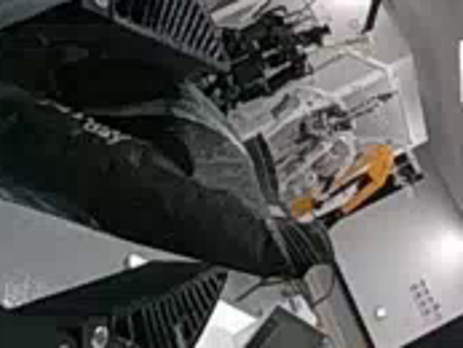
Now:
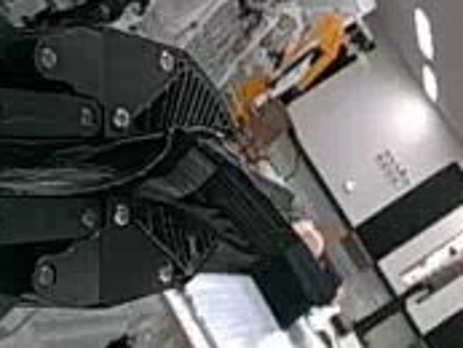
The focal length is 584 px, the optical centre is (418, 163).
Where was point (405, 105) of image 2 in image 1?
[446, 238]
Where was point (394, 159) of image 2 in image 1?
[429, 291]
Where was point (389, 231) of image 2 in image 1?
out of view
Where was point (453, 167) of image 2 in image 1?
out of view
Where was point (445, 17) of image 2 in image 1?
out of view
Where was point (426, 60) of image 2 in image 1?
out of view
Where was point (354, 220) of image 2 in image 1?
out of view
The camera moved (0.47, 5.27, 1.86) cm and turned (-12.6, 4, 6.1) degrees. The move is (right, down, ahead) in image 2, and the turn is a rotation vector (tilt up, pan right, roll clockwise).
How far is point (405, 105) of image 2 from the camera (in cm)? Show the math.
Same point in image 1: (446, 238)
Lens distortion: small
Without the rotation = (446, 238) rotated by (12.6, -4, -6.1) degrees = (406, 108)
Disparity in y = 108 - 105 = 3 px, too small to triangulate
Depth ~ 901.3 cm
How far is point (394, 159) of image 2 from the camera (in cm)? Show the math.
Same point in image 1: (429, 291)
Lens distortion: small
Without the rotation = (429, 291) rotated by (12.6, -4, -6.1) degrees = (395, 161)
Disparity in y = 161 - 159 = 2 px, too small to triangulate
Depth ~ 896.1 cm
